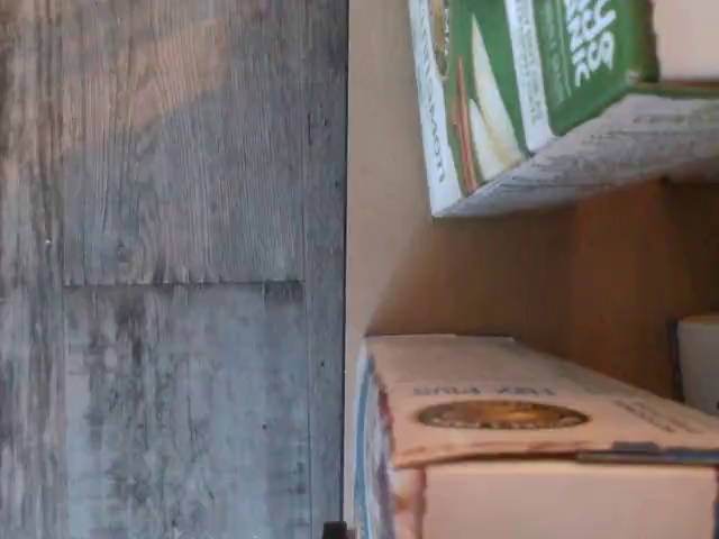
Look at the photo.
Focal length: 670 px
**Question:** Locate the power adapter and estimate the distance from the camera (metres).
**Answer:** This photo doesn't show any power adapter.

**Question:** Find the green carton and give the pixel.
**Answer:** (529, 89)

